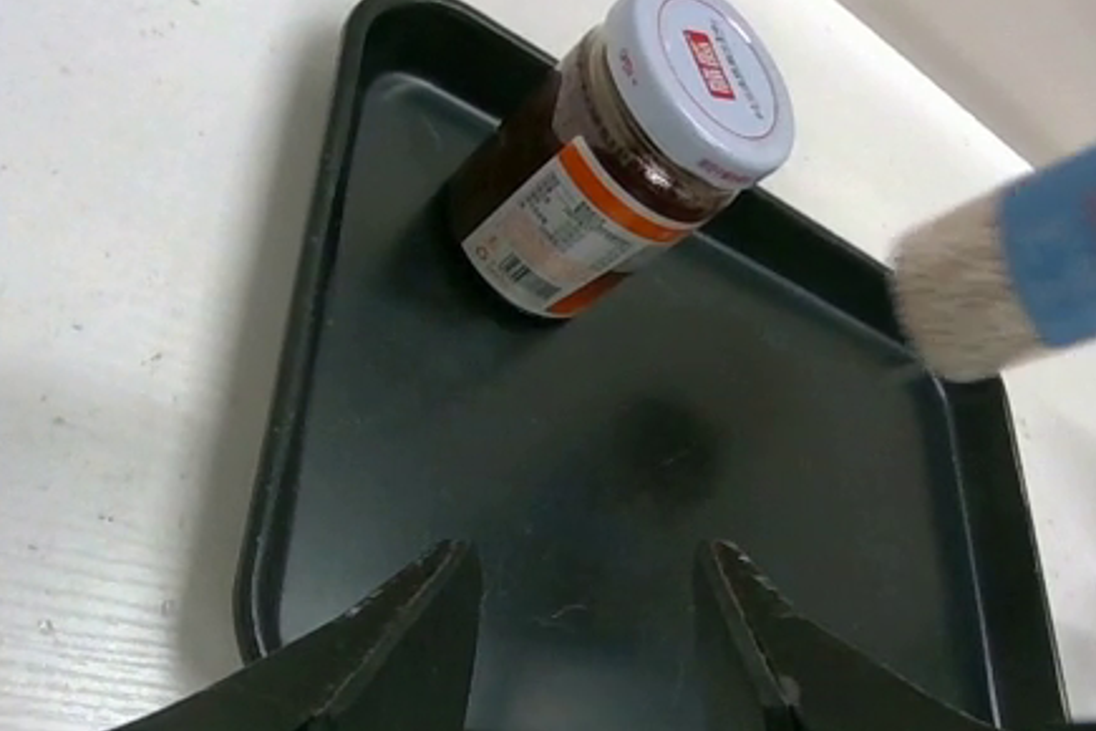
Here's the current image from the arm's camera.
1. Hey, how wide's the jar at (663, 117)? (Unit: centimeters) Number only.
5.7
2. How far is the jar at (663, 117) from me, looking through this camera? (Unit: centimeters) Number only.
24.5
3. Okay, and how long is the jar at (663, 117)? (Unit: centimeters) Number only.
10.4
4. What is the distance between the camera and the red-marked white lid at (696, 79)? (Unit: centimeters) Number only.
25.2
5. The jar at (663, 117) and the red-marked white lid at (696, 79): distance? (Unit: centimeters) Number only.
1.6
